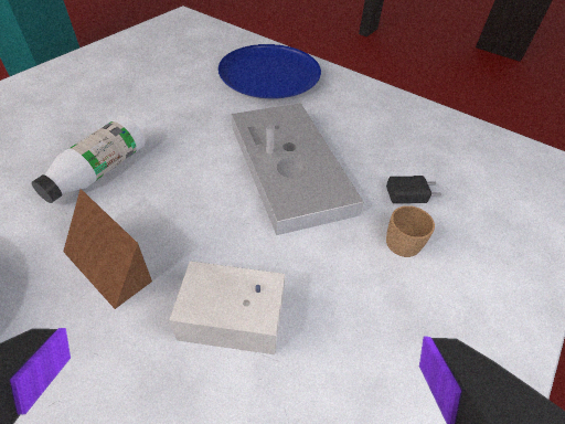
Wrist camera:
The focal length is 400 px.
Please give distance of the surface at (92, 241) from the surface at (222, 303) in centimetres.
15.0 cm
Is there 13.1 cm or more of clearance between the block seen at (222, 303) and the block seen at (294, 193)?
no
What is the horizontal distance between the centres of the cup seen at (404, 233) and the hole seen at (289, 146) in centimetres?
18.3 cm
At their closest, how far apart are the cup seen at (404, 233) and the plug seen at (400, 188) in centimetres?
3.5 cm
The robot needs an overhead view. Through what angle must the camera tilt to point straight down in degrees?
42°
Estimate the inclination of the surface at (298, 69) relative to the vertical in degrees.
90°
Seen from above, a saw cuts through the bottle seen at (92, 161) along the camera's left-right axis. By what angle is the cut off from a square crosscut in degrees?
29°
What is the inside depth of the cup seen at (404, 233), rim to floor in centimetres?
2.9 cm
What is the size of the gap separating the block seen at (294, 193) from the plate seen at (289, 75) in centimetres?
3.8 cm
